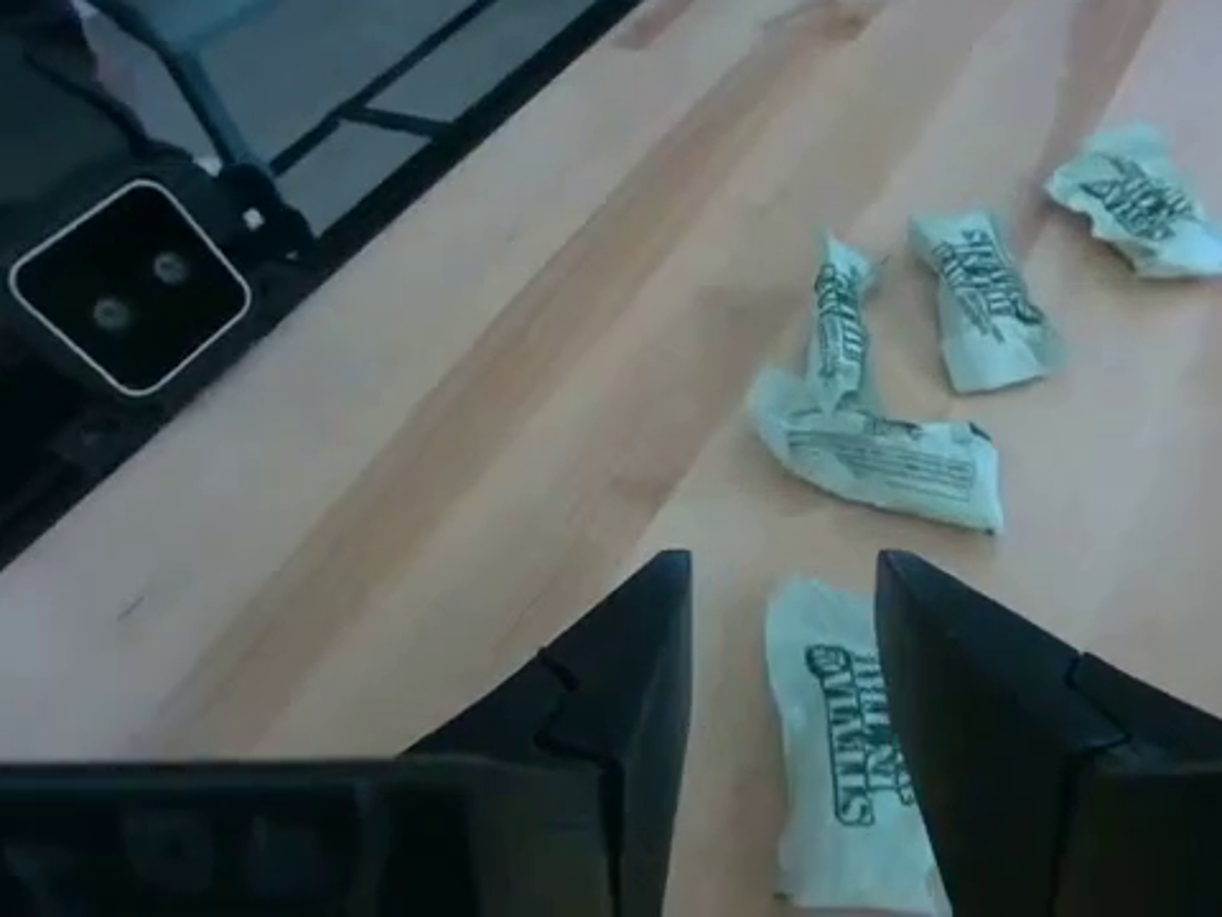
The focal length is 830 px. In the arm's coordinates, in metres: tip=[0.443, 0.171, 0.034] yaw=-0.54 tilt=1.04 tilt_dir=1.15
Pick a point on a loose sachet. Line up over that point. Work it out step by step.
Loose sachet: at (843, 747)
Spot straight below the gripper: (829, 706)
Gap right in the image ≈ 0.002 m
Gap up in the image ≈ -0.007 m
Image right, in the arm's axes = (cos(yaw), sin(yaw)) = (cos(-0.54), sin(-0.54)) = (0.858, -0.514)
Image up, in the arm's axes = (-sin(yaw), cos(yaw)) = (0.514, 0.858)
Move = gap right × image right + gap up × image up = 0.002 × (0.858, -0.514) + (-0.007) × (0.514, 0.858) = (-0.002, -0.007) m
New position = tip + move = (0.443, 0.171) + (-0.002, -0.007) = (0.441, 0.164) m
Distance to move = √((-0.002)² + (-0.007)²) = 0.007 m
Lined up before moving (within 0.02 m)? 0.007 < 0.02, so yes
